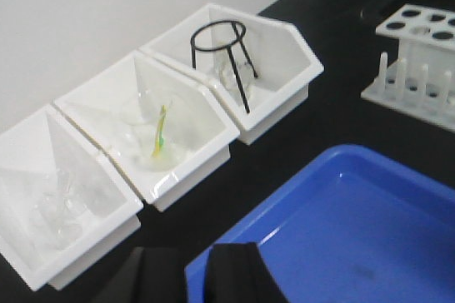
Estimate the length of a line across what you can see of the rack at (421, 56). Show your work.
Actual span: about 14.5 cm
Edges: (415, 117), (426, 7)
Span in the image = sqrt((426 - 415)^2 + (117 - 7)^2) = 111 px
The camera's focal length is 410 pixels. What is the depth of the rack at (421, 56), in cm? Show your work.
Distance = focal length * actual span / span in the image = 410 * 14.5 / 111 = 53.6 cm
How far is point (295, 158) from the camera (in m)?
0.559
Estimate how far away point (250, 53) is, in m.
0.670
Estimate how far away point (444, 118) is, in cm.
52.6
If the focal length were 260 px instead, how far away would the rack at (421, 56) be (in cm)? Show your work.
Distance = focal length * actual span / span in the image = 260 * 14.5 / 111 = 34.0 cm
